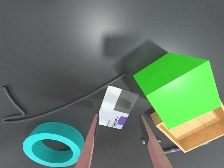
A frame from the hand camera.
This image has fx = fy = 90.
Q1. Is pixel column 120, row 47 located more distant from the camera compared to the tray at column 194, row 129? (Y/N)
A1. N

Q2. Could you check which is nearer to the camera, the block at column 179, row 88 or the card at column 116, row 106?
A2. The block is closest.

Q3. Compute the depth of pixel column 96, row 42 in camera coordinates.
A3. 12.1cm or so.

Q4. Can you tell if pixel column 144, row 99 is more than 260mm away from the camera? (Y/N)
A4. N

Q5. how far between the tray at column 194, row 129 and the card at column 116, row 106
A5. My estimate is 16.8cm.

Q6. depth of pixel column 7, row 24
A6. 11.2cm from the camera.

